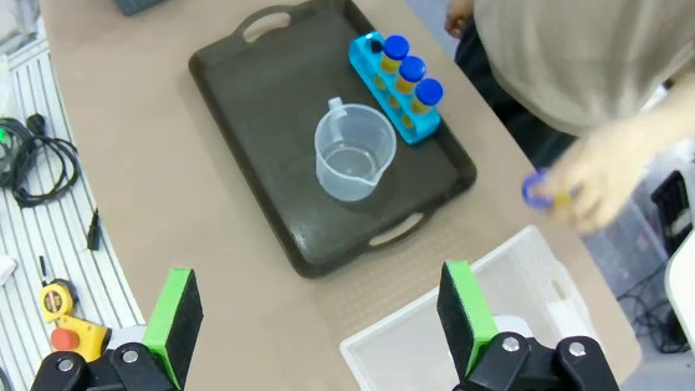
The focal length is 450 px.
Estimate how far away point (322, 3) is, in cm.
72.8
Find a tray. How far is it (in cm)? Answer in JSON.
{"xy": [269, 85], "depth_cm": 68.4}
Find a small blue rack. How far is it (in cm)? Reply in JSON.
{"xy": [366, 60], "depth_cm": 64.3}
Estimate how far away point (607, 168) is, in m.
0.404
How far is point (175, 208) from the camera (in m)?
0.614
